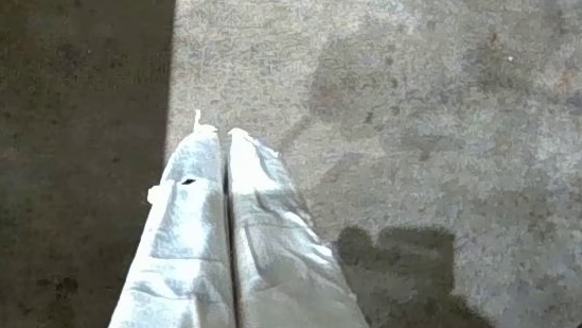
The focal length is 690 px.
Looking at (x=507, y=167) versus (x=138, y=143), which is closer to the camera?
(x=138, y=143)

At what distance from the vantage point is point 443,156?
564 millimetres

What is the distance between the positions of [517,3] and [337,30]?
0.447 ft

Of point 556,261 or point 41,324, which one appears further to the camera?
point 556,261

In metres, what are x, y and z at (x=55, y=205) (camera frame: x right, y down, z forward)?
(-0.186, 0.033, 0.519)

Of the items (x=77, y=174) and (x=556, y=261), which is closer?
(x=77, y=174)

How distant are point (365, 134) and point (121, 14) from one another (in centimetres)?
21.0

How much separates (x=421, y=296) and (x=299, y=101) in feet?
0.606

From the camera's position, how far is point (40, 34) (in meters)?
0.506

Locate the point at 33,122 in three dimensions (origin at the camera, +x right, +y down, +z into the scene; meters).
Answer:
(-0.201, -0.033, 0.510)

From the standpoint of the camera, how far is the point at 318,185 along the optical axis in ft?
1.809

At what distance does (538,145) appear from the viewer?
1.885 feet

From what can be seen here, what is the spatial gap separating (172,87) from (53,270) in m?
0.174

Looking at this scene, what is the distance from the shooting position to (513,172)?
0.574m

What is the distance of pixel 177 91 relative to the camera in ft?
1.730

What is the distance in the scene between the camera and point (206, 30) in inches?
20.76

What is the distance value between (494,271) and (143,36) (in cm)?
33.3

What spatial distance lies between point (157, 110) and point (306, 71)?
4.69 inches

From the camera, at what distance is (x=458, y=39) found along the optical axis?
55.8 centimetres

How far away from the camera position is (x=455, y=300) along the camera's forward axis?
0.577 m

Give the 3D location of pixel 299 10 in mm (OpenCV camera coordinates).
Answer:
(4, -117, 537)
